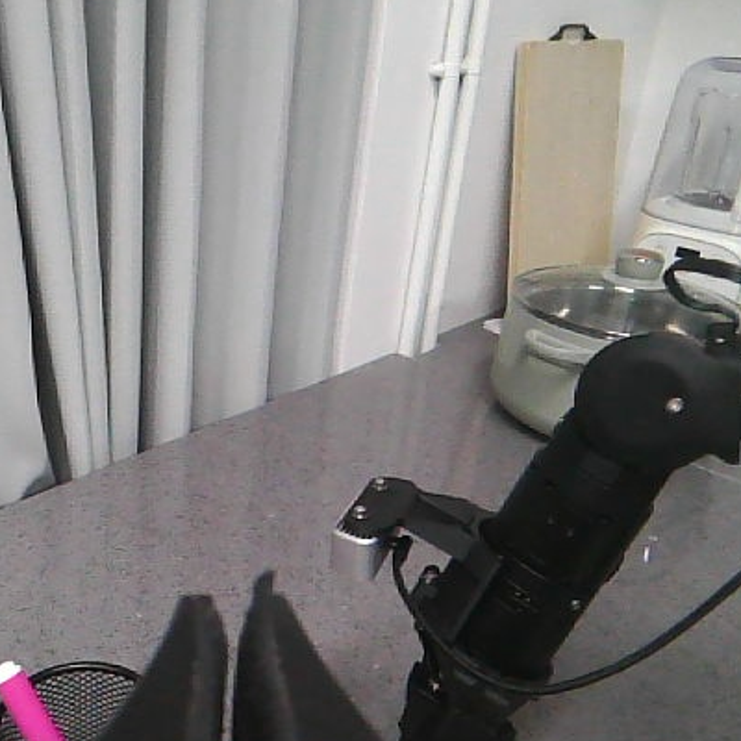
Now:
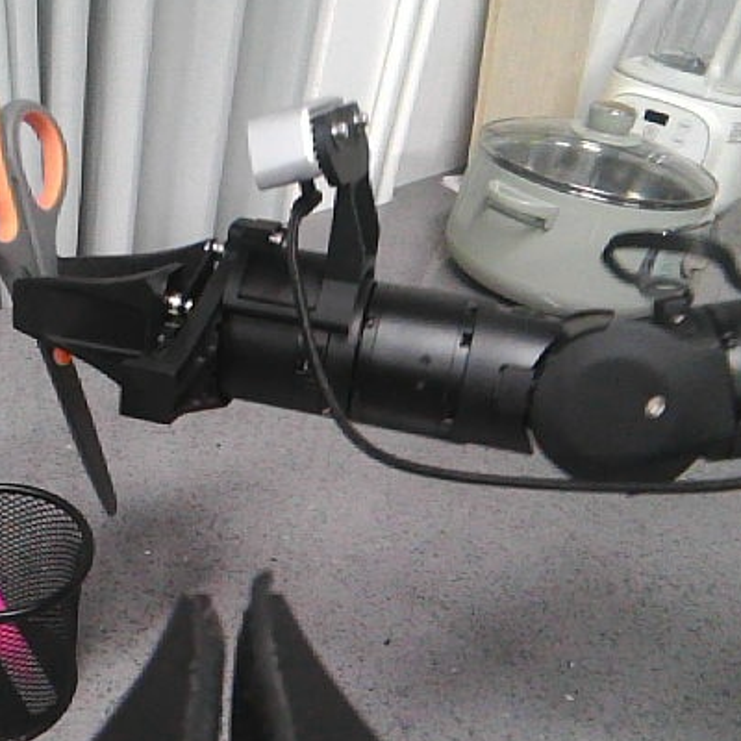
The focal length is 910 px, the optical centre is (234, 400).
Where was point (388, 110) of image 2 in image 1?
[425, 263]
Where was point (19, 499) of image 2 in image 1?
[100, 676]
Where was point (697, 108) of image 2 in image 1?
[727, 243]
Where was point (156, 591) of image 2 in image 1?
out of view
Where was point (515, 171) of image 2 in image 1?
[551, 320]
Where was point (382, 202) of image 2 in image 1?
[428, 350]
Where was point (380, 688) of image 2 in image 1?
out of view
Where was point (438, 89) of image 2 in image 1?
[470, 243]
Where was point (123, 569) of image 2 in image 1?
hidden
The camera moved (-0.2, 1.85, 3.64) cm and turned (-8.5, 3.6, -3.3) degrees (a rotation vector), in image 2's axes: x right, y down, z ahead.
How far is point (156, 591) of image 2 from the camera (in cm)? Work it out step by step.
Match in image 1: out of view, so can't triangulate
Estimated depth ≈ 53.9 cm
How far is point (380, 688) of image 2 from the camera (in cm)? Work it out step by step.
Match in image 1: out of view, so can't triangulate
Estimated depth ≈ 50.7 cm
